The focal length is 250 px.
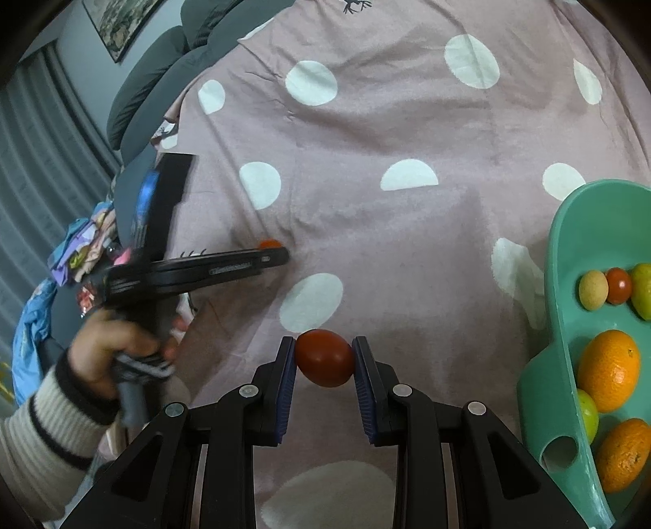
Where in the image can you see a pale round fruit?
(593,290)

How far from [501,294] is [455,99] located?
234 mm

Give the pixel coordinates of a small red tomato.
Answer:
(618,285)

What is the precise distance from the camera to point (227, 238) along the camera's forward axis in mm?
316

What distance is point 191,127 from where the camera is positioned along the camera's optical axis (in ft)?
1.116

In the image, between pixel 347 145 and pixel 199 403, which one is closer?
pixel 199 403

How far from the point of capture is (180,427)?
0.056 metres

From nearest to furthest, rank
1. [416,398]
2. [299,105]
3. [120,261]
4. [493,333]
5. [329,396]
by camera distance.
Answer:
1. [416,398]
2. [493,333]
3. [329,396]
4. [299,105]
5. [120,261]

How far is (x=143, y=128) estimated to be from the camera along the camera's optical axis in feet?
1.855

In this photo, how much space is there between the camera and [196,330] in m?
0.236

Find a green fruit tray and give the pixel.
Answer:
(563, 325)

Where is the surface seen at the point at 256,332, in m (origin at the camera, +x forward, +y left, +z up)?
(0.242, 0.068, -0.053)

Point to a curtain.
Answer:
[32,183]

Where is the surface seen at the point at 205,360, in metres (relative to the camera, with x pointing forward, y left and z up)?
(0.234, 0.125, -0.086)

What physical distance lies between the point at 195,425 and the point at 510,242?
204 millimetres

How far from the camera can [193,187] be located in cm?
34.1

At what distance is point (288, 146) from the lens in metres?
0.309

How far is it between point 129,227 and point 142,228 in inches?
28.43

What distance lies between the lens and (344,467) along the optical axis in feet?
0.381

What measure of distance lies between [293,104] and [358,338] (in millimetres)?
304

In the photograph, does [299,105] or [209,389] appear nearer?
[209,389]
